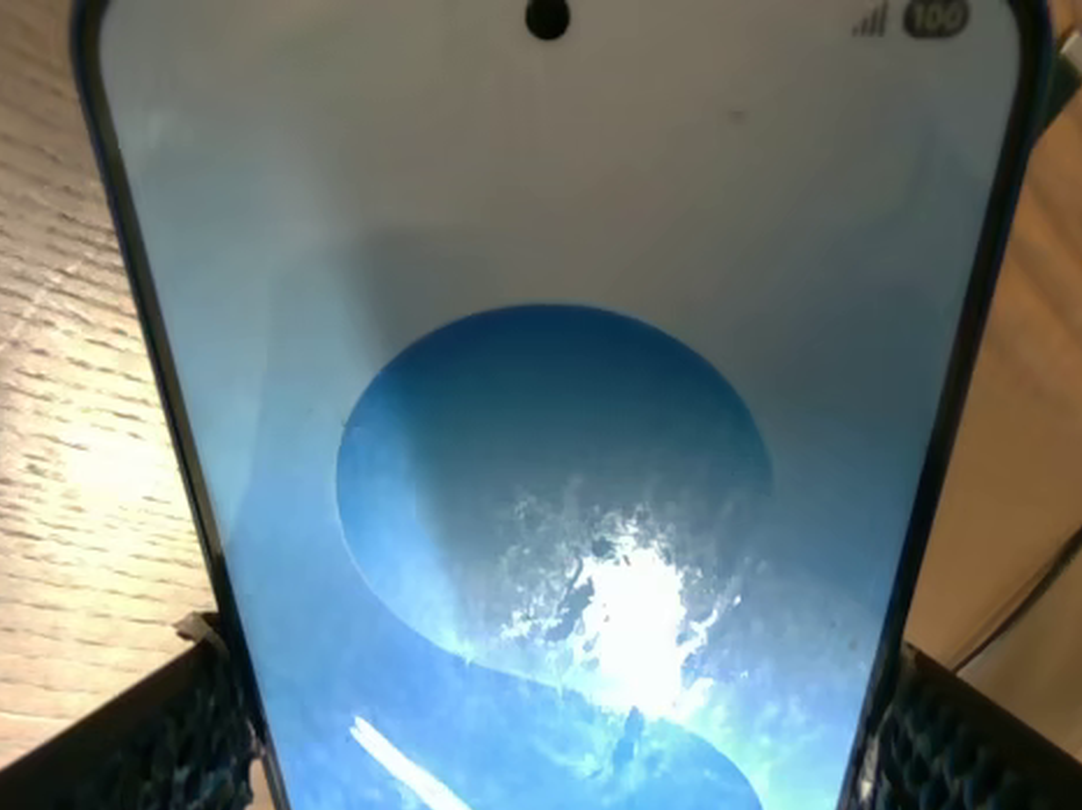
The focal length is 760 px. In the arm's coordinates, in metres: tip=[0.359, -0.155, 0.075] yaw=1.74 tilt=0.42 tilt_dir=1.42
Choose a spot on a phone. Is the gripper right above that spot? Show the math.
Phone: pixel (560, 247)
Where the gripper would land: (563, 684)
Offset right in the image ≈ 0.001 m
Offset up in the image ≈ 0.056 m
Image right, in the arm's axes = (cos(yaw), sin(yaw)) = (cos(1.74), sin(1.74)) = (-0.168, 0.986)
Image up, in the arm's axes = (-sin(yaw), cos(yaw)) = (-0.986, -0.168)
Move = offset right · image right + offset up · image up = 0.001 · (-0.168, 0.986) + 0.056 · (-0.986, -0.168) = (-0.055, -0.008) m
Goal = tip + move = (0.359, -0.155) + (-0.055, -0.008) = (0.304, -0.163) m
Distance to move = √((-0.055)² + (-0.008)²) = 0.056 m
Lined up (within 0.02 m)? 0.056 ≥ 0.02, so no
